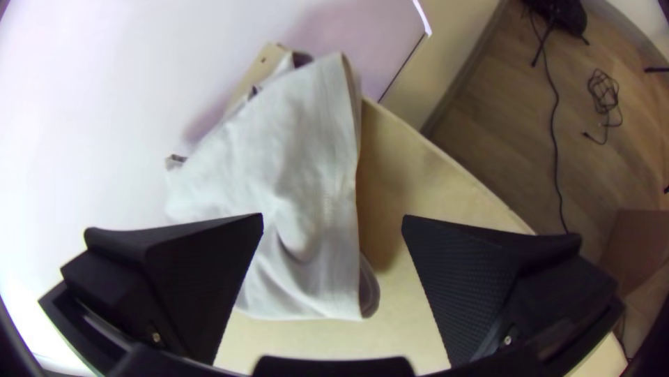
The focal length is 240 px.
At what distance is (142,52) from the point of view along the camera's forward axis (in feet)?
0.65

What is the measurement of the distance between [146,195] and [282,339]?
30.6 centimetres

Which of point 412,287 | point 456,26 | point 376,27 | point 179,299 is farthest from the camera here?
point 456,26

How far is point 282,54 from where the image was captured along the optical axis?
23.0 centimetres

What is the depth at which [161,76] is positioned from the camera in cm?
23.2

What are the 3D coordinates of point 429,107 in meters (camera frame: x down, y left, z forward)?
(-0.184, -0.345, 0.797)

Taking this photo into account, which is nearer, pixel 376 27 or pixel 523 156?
pixel 376 27

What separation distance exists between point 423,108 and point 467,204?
724mm

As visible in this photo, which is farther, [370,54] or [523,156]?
[523,156]

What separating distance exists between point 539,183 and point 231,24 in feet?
3.37

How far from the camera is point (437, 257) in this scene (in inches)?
3.02

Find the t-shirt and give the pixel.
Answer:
(300, 189)

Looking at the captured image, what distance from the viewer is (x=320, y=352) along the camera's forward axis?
0.487 feet

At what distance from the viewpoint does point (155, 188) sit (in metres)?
0.30

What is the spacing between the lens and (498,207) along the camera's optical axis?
0.10m

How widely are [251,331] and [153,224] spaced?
11.07 inches

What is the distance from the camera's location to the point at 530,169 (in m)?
0.68

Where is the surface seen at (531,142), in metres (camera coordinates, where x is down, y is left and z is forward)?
(-0.067, -0.768, 0.692)
